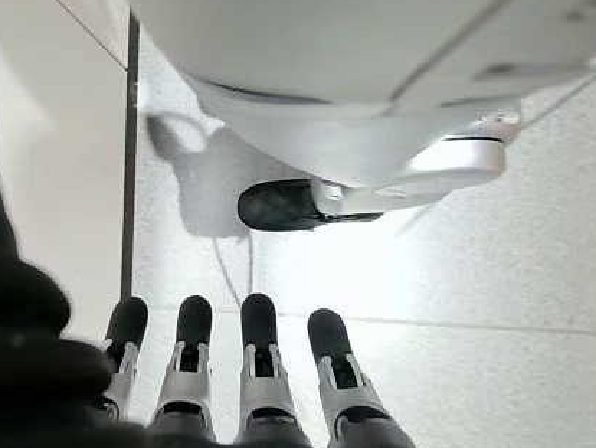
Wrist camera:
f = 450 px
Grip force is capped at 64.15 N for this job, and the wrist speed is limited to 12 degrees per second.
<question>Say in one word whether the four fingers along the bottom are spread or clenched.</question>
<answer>Spread</answer>
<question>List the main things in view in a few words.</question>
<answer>Robotic fingers, white robotic part, tiled floor, black shape</answer>
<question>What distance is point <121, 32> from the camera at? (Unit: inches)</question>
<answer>around 19.0 inches</answer>
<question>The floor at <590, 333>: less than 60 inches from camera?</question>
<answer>yes</answer>
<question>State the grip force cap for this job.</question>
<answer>The grip force cap is 64.15 N.</answer>
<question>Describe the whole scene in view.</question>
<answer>Four robotic fingers with black tips reach in from the bottom of the view, above a pale, speckled, tiled surface. A smooth white and grey robotic part with another black-tipped finger fills the top and casts a shadow to its left. A dark line separates the tiles from a plain pale area on the left, where a blurry black shape sits at the edge.</answer>
